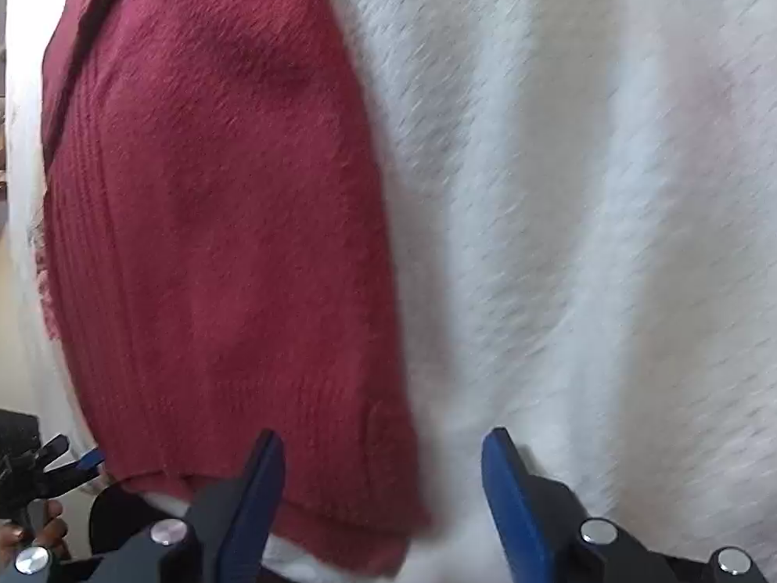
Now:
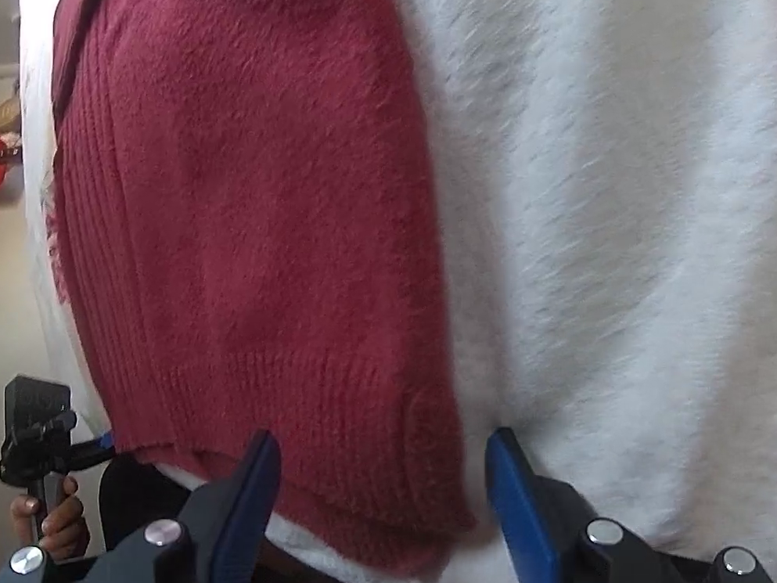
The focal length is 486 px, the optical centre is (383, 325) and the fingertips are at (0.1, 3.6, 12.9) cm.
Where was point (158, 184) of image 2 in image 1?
[149, 228]
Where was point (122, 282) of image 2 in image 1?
[112, 320]
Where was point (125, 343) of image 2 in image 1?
[115, 376]
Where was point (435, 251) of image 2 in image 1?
[390, 286]
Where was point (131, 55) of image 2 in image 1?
[122, 105]
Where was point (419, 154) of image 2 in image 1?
[376, 206]
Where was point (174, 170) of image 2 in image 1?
[164, 215]
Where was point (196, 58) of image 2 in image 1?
[185, 114]
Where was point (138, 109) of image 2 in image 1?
[130, 157]
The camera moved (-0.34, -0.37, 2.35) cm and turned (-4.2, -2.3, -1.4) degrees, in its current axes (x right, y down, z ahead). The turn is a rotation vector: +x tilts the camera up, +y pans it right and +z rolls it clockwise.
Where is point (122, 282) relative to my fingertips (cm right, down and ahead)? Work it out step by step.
Same point in image 1: (112, 320)
Lens distortion: too large to triangulate
Estimated depth: about 28.1 cm
Right of the camera: about -16.9 cm
Down from the camera: about -2.7 cm
From the fingertips = (right, down, depth) - fingertips = (-16.9, -2.7, 28.1) - (0.1, 3.6, 12.9) = (-17.0, -6.3, 15.2) cm
Would the fingertips close on that exact spot? no
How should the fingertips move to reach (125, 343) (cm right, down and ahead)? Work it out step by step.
Same point in image 1: (115, 376)
Lens distortion: too large to triangulate
Estimated depth: about 29.8 cm
Right of the camera: about -17.6 cm
Down from the camera: about 1.2 cm
From the fingertips = (right, down, depth) - fingertips = (-17.6, 1.2, 29.8) - (0.1, 3.6, 12.9) = (-17.7, -2.4, 16.9) cm
Would the fingertips close on that exact spot? no
